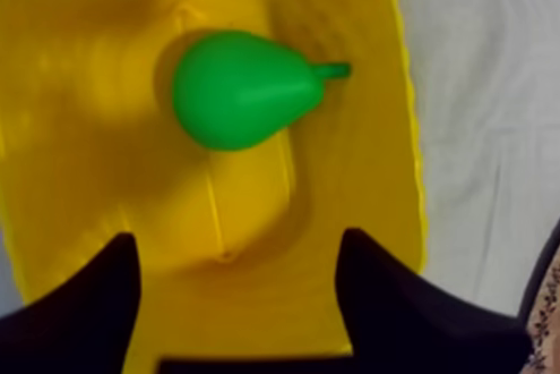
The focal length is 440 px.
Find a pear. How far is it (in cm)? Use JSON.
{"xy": [243, 90], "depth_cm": 22.2}
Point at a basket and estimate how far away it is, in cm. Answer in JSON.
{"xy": [45, 118], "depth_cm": 22.2}
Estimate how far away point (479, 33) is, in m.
0.287
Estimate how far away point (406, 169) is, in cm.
18.8
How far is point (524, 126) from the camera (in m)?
0.293
